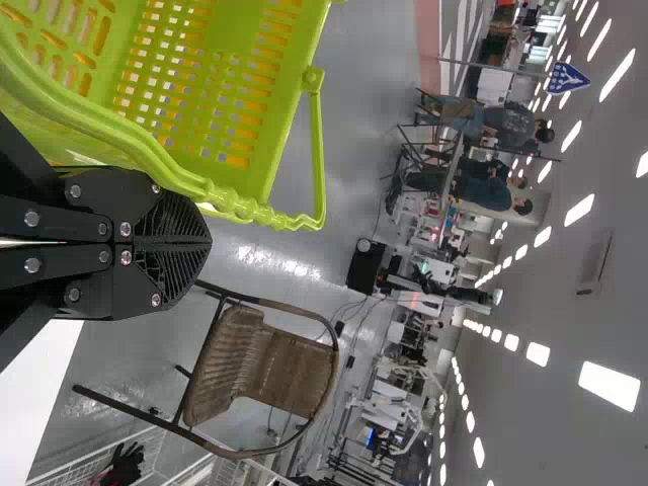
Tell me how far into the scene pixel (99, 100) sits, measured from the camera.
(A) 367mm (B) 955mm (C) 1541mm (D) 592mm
(A)
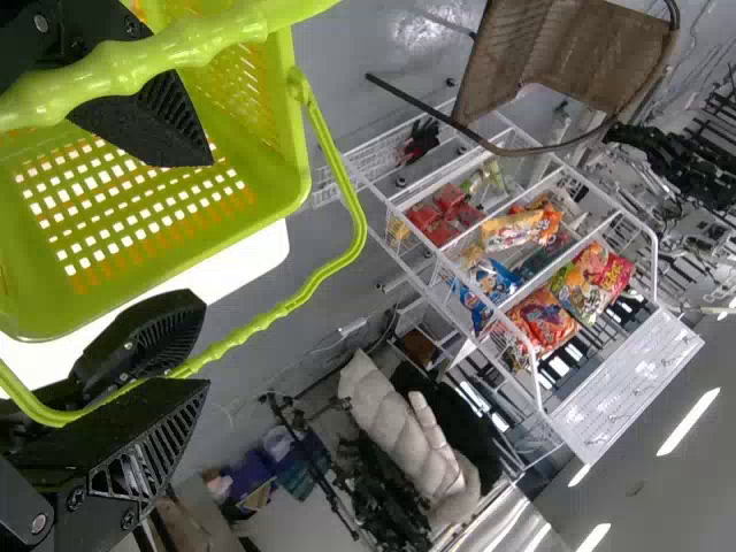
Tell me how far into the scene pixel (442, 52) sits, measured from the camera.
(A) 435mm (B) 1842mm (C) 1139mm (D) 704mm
(B)
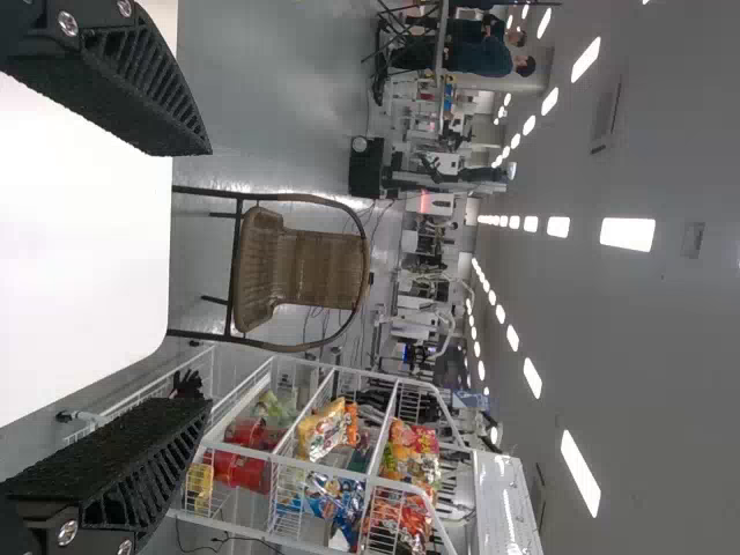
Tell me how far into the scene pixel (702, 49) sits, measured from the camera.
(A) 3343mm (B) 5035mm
(A)
